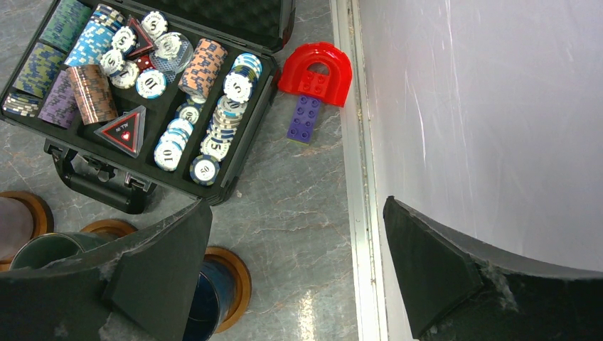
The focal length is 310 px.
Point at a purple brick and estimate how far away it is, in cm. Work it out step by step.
Position in the image: (300, 131)
Edges: (297, 140), (311, 97)
Size in the image = √((311 − 297)² + (140 − 97)²) = 45 px
Real size ≈ 6.4 cm
Depth = focal length × real size ÷ size in the image = 310 × 6.4 ÷ 45 = 44.1 cm
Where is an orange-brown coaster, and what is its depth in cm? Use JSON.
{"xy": [111, 226], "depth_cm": 41.6}
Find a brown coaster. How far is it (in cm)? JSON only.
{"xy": [216, 253], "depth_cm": 40.6}
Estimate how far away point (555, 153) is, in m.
0.13
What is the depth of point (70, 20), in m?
0.41
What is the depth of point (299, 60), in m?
0.42
